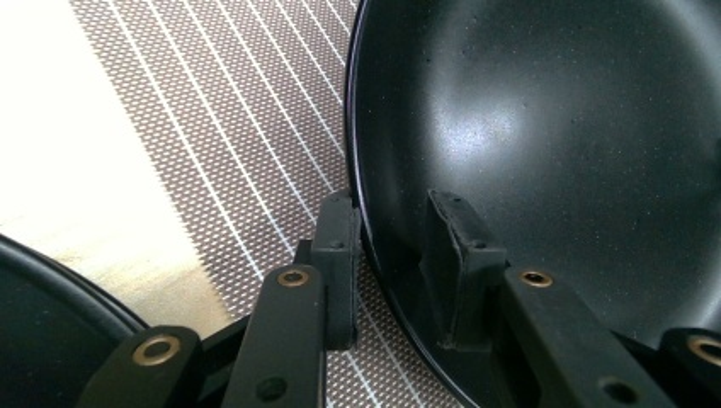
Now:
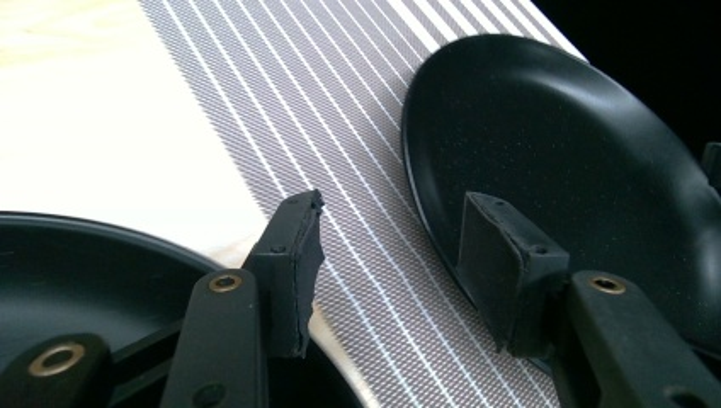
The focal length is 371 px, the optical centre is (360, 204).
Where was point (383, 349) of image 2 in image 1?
hidden
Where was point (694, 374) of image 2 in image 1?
on the gripper
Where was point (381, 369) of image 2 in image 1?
hidden
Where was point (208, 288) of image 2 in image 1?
on the gripper
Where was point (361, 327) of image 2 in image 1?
hidden
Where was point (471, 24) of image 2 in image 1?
out of view
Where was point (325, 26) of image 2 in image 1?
out of view
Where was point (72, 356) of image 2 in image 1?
on the gripper
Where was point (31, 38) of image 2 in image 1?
out of view
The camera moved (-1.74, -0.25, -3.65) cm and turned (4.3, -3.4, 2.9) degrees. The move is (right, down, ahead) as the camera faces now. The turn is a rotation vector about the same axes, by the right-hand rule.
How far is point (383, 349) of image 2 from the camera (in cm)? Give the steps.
In image 1: hidden, so can't triangulate
Depth ≈ 14.8 cm
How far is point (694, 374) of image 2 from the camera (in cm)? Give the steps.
In image 1: it moves with the camera, so can't triangulate
Depth ≈ 5.0 cm
